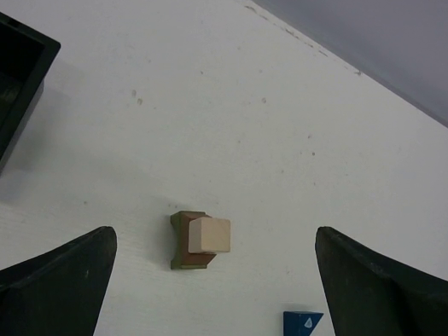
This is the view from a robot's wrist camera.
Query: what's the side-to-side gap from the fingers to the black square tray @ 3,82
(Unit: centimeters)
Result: Left: 20.7 centimeters
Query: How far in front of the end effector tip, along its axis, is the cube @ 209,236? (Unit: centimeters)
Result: 8.9 centimeters
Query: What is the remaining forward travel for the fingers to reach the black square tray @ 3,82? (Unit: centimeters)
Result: 21.1 centimeters
